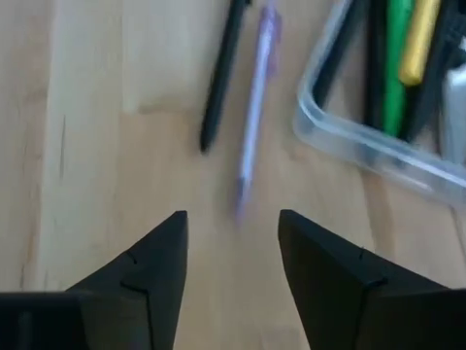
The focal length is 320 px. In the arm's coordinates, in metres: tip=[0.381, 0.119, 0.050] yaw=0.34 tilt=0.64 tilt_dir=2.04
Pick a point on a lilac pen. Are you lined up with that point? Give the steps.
Lilac pen: at (252, 97)
Where the gripper would land, going straight down: (242, 241)
Gap right in the picture ≈ 0.008 m
Gap up in the picture ≈ 0.079 m
Picture right, in the arm's axes = (cos(yaw), sin(yaw)) = (cos(0.34), sin(0.34)) = (0.943, 0.333)
Picture up, in the arm's axes = (-sin(yaw), cos(yaw)) = (-0.333, 0.943)
Move = gap right × picture right + gap up × picture up = 0.008 × (0.943, 0.333) + 0.079 × (-0.333, 0.943) = (-0.019, 0.077) m
Target = tip + move = (0.381, 0.119) + (-0.019, 0.077) = (0.362, 0.196) m
Distance to move = √((-0.019)² + 0.077²) = 0.079 m
Lined up (within 0.02 m)? 0.079 ≥ 0.02, so no
